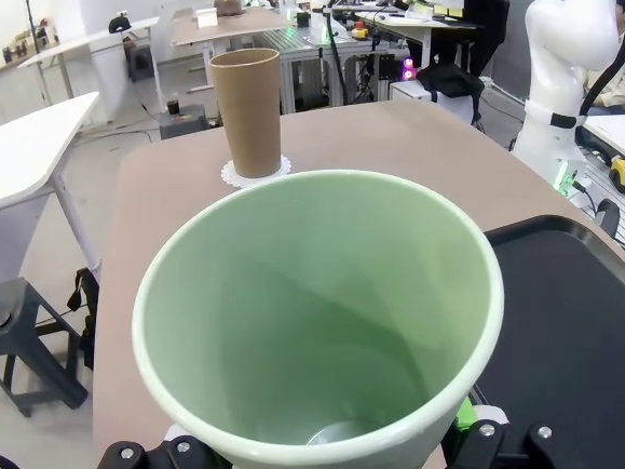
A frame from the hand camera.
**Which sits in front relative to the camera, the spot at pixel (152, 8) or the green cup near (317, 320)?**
the green cup near (317, 320)

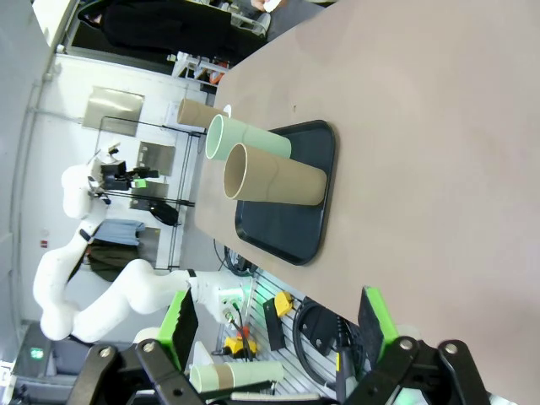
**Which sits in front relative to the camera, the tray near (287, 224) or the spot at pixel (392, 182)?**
the spot at pixel (392, 182)

